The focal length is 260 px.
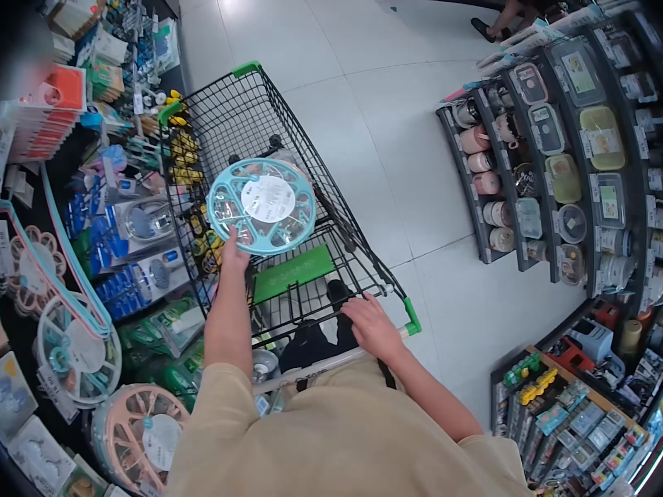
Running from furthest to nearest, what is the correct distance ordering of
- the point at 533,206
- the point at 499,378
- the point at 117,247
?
the point at 499,378 → the point at 533,206 → the point at 117,247

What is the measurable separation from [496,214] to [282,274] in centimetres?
120.3

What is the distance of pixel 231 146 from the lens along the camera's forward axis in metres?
0.890

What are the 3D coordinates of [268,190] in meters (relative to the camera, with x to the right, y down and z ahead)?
(-0.198, -0.181, 0.765)

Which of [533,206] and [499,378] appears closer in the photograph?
[533,206]

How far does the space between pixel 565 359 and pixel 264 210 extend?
2.592 meters

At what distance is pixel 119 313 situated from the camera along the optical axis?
597mm

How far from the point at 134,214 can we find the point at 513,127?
158.2 centimetres

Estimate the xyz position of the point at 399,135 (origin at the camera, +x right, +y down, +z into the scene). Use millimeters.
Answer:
(392, -666, 1357)

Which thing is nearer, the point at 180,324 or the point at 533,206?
the point at 180,324

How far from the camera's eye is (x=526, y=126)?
740 mm

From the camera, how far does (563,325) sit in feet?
5.824

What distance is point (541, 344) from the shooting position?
69.63 inches

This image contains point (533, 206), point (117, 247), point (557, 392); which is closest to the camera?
point (117, 247)

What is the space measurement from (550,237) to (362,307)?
0.977 meters

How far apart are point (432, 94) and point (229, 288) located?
1.573 m

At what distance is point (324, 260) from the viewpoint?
2.500ft

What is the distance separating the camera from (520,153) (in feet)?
3.383

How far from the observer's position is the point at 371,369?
1.884 feet

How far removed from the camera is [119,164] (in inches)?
26.53

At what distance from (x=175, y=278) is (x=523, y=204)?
153.0 cm

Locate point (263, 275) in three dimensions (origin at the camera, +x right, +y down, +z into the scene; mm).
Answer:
(-231, 90, 836)

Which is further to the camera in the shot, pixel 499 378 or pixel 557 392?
pixel 499 378
